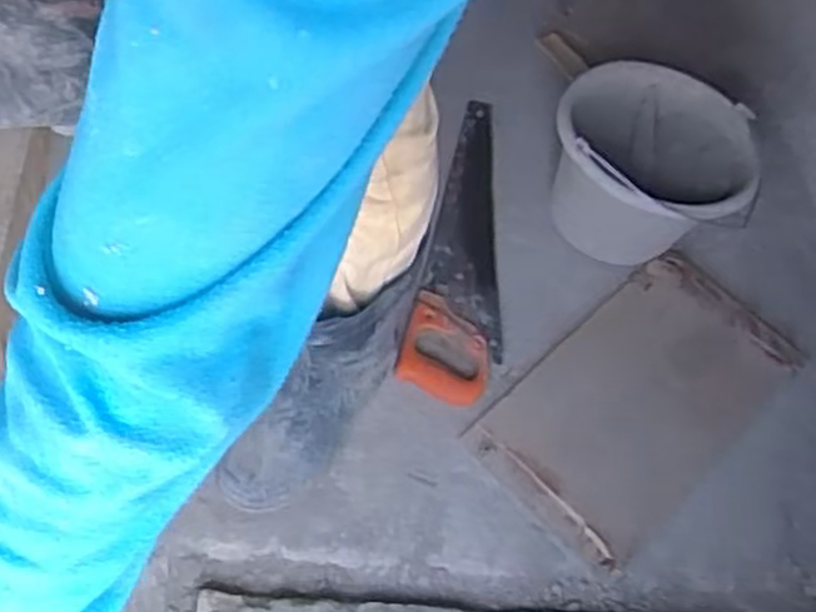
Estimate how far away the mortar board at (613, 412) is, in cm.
99.8
